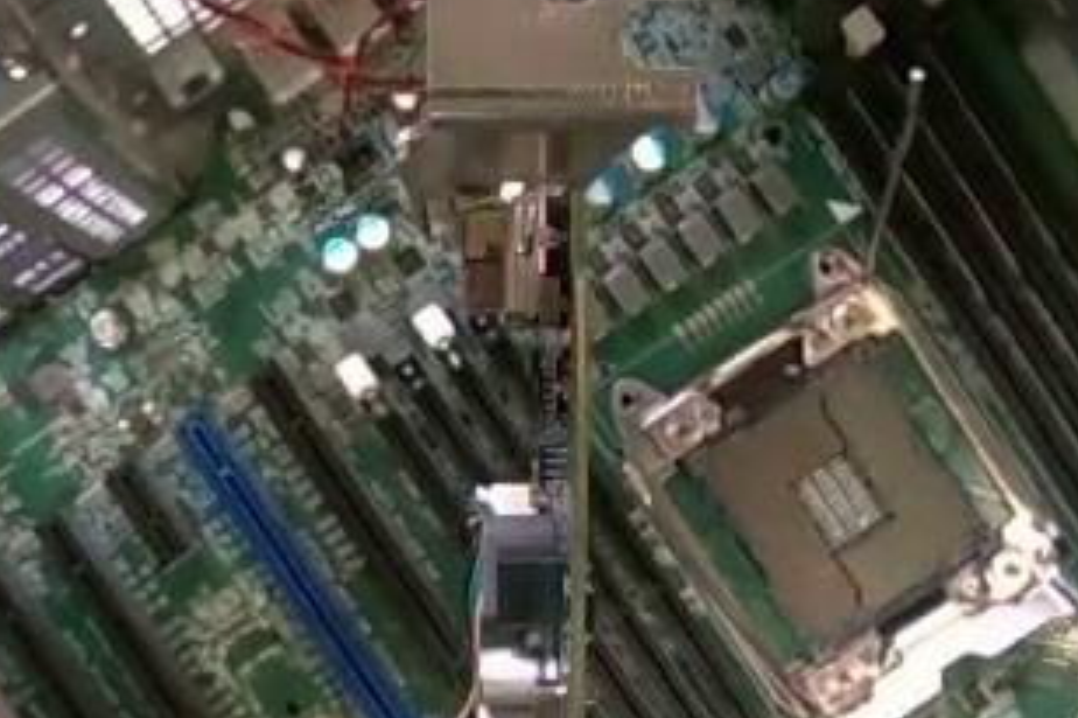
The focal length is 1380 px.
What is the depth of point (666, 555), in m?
0.324
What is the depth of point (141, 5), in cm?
25.7
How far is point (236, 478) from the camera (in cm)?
31.7
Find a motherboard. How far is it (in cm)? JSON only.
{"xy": [971, 600], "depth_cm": 31.7}
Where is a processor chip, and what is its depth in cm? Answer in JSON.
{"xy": [855, 520], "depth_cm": 32.1}
